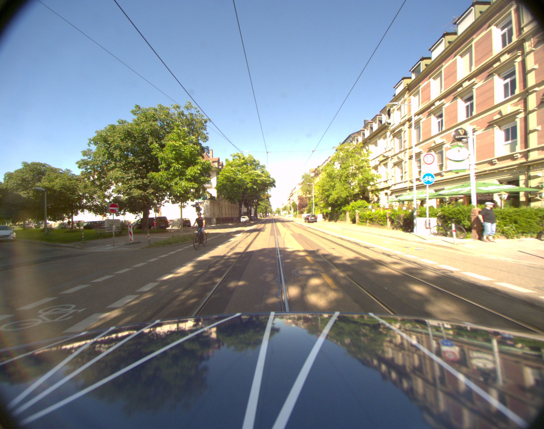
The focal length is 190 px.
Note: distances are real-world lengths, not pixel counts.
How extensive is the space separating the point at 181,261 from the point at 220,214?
30257mm

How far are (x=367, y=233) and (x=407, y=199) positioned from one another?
5580mm

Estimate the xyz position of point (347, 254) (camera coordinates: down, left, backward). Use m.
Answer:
(1.53, -2.99, -7.69)

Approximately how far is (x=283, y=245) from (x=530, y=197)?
1525 cm

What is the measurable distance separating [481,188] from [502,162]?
340 cm

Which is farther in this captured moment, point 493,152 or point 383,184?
point 383,184

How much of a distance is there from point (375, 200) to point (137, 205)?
100 feet

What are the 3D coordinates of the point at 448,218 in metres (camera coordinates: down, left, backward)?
(0.09, -9.61, -10.45)

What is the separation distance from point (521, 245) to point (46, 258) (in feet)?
70.6

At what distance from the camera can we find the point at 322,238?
1335 centimetres

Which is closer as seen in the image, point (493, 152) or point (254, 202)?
point (493, 152)

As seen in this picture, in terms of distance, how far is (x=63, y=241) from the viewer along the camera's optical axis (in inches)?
554

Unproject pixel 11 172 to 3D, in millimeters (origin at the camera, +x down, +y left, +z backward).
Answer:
(-5563, 33097, -24197)

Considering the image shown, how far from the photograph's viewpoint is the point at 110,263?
7644 mm

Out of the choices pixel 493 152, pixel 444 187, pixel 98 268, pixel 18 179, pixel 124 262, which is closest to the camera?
pixel 98 268

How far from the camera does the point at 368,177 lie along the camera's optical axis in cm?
2352

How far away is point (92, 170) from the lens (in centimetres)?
1829

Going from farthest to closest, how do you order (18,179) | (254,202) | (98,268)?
1. (254,202)
2. (18,179)
3. (98,268)

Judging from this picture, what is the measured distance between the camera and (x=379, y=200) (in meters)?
28.8

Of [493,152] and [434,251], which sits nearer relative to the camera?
[434,251]

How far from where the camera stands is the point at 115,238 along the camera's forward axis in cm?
1568

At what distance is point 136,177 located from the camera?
17.2m

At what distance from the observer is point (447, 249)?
25.9 ft
